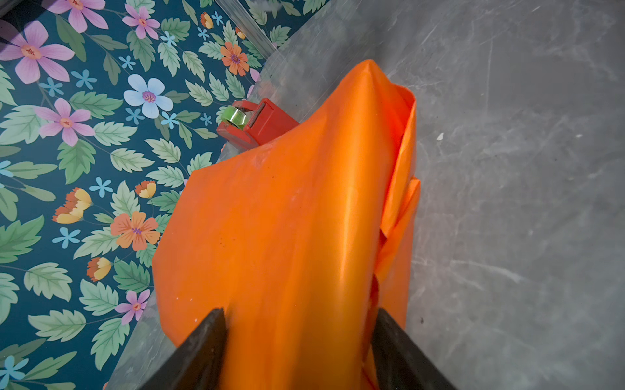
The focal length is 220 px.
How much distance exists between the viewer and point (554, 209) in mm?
100

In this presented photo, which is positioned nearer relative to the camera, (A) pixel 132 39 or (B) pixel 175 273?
(B) pixel 175 273

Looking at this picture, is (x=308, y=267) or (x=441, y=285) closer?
(x=308, y=267)

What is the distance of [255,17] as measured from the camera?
64.5cm

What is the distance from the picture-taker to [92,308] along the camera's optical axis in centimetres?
39.6

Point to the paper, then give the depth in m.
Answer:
(287, 203), 0.110 m

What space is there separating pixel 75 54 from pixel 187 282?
54.0cm

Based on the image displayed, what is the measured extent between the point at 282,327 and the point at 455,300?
9.0cm

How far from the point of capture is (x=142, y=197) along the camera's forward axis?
1.509 ft

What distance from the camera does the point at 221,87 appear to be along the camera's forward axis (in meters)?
0.600

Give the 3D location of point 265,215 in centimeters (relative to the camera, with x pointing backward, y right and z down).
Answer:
(-12.0, -1.9, 0.9)

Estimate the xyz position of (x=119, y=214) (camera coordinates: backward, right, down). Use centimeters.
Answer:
(-43.4, -35.8, 2.9)

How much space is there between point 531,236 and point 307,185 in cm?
10.6

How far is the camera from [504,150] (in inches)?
4.91

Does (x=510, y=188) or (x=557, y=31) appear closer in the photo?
(x=510, y=188)

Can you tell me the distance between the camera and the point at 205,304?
119 mm

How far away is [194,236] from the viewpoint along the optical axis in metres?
0.177

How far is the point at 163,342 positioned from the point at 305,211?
334mm
